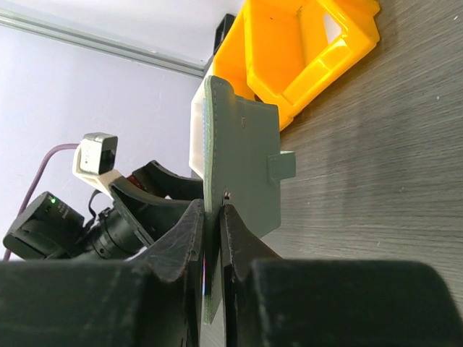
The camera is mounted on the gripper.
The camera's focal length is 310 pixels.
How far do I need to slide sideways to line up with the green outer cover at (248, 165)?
Right 1.9 cm.
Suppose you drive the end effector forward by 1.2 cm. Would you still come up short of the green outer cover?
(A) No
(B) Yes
B
